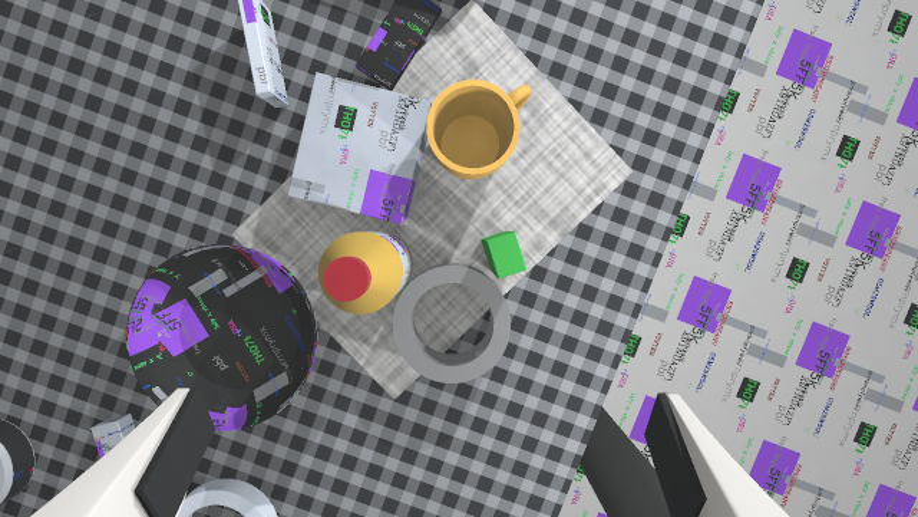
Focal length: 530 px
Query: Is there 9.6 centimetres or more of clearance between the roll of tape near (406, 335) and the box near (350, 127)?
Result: no
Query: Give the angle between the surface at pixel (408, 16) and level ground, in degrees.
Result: 0 deg
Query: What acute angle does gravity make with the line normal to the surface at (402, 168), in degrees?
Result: 0 deg
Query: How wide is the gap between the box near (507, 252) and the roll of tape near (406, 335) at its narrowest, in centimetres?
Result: 0.6 centimetres
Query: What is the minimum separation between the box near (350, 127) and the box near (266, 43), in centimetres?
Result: 3.5 centimetres
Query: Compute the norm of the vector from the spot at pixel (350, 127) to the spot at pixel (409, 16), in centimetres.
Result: 12.8 centimetres
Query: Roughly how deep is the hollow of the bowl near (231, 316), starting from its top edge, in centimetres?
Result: 4.1 centimetres
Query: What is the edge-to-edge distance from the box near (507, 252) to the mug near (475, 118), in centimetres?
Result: 5.2 centimetres
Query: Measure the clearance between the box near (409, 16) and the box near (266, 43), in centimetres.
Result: 7.2 centimetres
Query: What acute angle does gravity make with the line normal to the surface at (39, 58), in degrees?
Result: 0 deg
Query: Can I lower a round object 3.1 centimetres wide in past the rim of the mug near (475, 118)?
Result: yes
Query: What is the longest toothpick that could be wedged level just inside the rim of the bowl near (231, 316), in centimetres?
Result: 16.8 centimetres
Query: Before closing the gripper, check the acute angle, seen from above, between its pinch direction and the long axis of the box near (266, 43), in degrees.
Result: 79 deg
